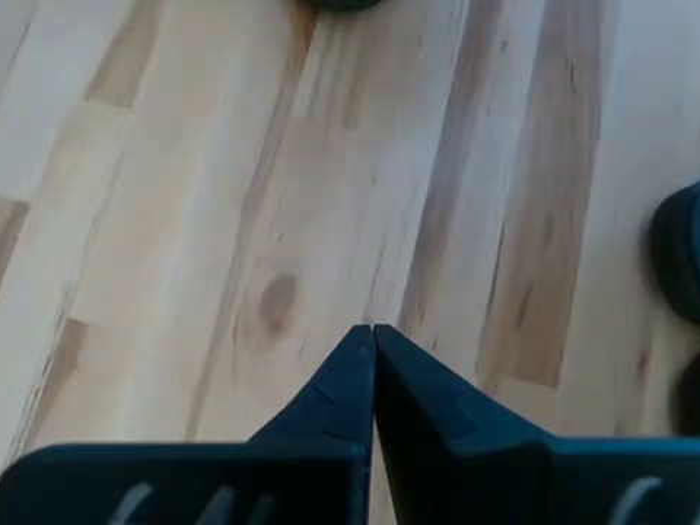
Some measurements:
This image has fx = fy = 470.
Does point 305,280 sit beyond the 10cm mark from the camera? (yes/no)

Yes

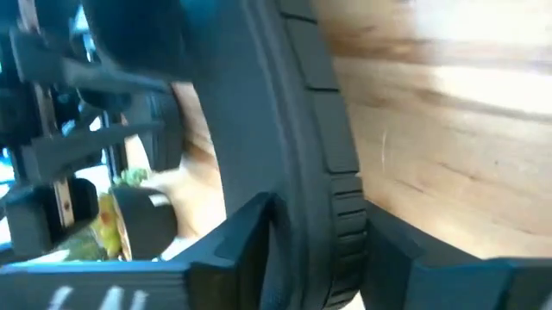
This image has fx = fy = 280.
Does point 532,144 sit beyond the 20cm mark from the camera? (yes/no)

No

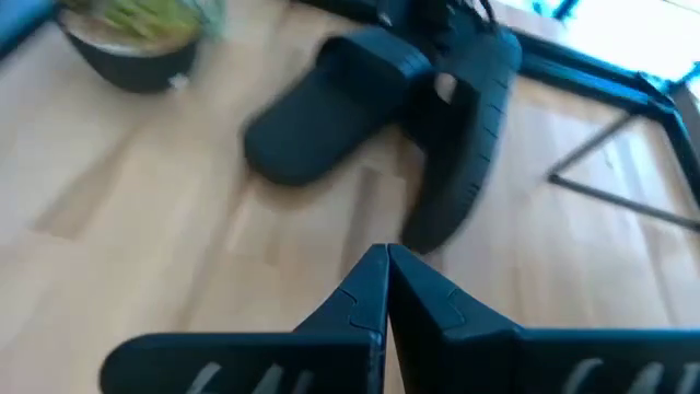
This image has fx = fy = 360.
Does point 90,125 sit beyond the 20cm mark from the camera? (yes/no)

Yes

